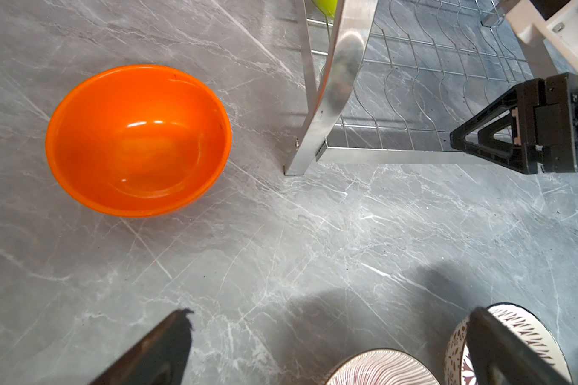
<question>In comparison with the orange bowl located at column 139, row 130, is the steel dish rack located at column 415, row 56 positioned left or right in the photo?</question>
<answer>right</answer>
<question>which way does the white bowl located at column 515, row 317 need to move to get to the orange bowl located at column 139, row 130? left or right?</question>
<answer>left</answer>
<question>Down or up in the picture: which way must the white bowl located at column 515, row 317 go to end up at the steel dish rack located at column 415, row 56?</question>
<answer>up</answer>
<question>The white bowl located at column 515, row 317 is fixed. To meet it, should the steel dish rack located at column 415, row 56 go farther from the camera or closer to the camera? Reply with one of those two words.</question>
<answer>closer</answer>
<question>In the direction the gripper is pointing, would moving 4 in take the fingertips beyond the orange bowl located at column 139, row 130?</question>
<answer>no</answer>
